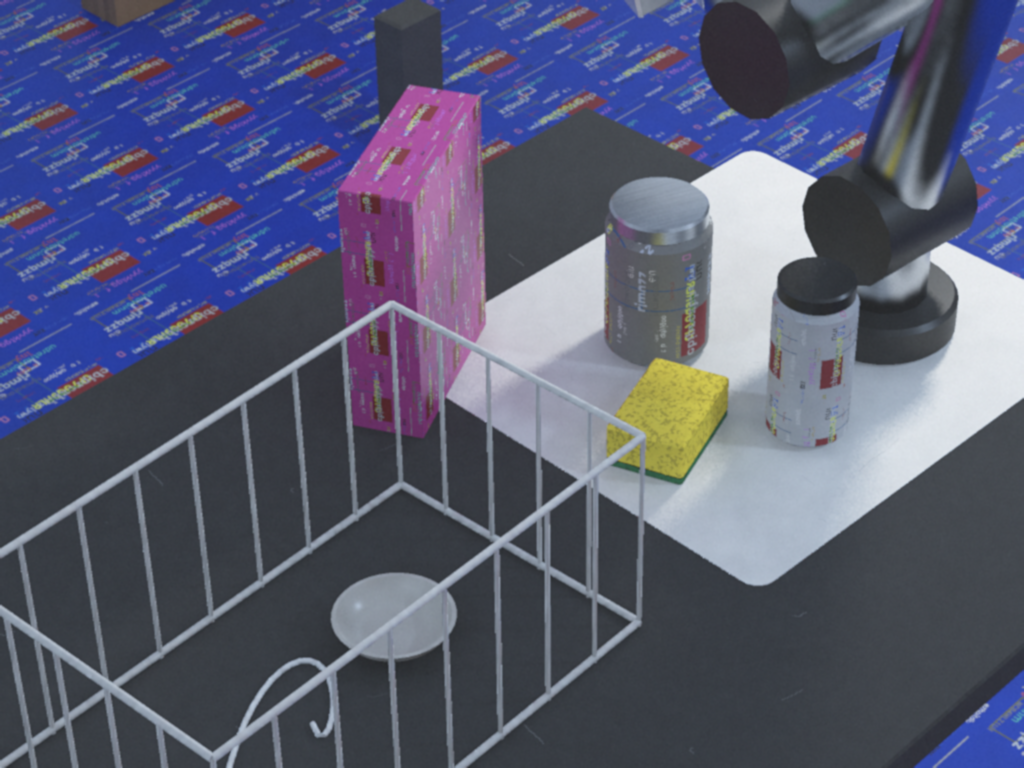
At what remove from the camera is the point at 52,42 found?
12.467 ft

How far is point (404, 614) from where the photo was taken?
1.520 meters

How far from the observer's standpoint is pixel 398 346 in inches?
74.19

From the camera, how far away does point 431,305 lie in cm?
189.1

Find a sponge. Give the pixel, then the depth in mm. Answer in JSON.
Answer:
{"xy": [670, 419], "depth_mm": 1886}

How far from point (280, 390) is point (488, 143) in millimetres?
1612

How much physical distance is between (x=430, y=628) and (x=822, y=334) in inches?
14.46

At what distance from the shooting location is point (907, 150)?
1886 mm

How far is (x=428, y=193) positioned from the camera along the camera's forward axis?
72.16 inches

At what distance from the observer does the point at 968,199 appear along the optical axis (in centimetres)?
196.4

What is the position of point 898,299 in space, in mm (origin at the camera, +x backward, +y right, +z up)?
(-1989, 310, 68)

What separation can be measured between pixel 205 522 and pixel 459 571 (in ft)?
1.201

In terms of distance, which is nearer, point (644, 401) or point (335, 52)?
point (644, 401)

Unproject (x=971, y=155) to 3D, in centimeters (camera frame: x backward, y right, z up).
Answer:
(-350.8, 64.9, 32.3)

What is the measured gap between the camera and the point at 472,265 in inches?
77.97

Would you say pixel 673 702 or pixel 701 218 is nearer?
pixel 673 702

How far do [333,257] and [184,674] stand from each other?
0.515 metres

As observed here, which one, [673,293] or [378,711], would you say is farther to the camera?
[673,293]

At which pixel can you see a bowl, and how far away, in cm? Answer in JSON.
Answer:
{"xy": [381, 606], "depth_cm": 177.4}
